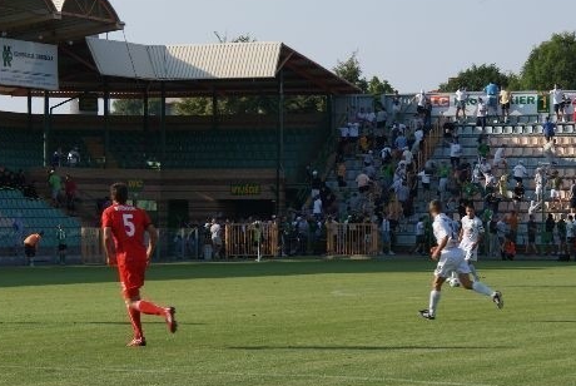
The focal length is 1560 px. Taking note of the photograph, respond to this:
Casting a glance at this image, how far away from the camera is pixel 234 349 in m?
19.2

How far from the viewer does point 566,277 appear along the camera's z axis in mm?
40260

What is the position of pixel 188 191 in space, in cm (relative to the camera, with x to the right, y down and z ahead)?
(-419, -8, 6582)

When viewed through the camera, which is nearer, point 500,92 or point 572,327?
point 572,327

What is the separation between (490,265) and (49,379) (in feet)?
121

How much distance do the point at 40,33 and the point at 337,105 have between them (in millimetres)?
15389

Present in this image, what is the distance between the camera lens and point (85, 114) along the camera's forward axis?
71.3 metres

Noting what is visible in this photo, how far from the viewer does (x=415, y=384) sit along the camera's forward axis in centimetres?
1517

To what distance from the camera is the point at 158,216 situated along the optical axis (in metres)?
65.4

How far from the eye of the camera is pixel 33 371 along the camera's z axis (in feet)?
54.6

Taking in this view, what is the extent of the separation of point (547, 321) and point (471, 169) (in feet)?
136

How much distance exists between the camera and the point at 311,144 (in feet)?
228

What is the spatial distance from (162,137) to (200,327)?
1735 inches

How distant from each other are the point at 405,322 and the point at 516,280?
1596 centimetres

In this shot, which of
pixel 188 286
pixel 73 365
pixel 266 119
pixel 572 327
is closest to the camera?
pixel 73 365

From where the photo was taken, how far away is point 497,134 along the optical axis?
6647cm

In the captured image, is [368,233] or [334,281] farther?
[368,233]

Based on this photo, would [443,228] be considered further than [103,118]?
No

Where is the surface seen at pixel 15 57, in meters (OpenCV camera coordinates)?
(-10.40, -5.19, 59.60)

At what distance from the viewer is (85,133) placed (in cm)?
6926

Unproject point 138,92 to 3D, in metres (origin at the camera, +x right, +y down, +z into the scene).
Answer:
(-6.64, -4.47, 69.28)

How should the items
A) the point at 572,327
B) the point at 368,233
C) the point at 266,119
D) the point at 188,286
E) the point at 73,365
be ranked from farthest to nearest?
1. the point at 266,119
2. the point at 368,233
3. the point at 188,286
4. the point at 572,327
5. the point at 73,365

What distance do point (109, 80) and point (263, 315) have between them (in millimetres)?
42115
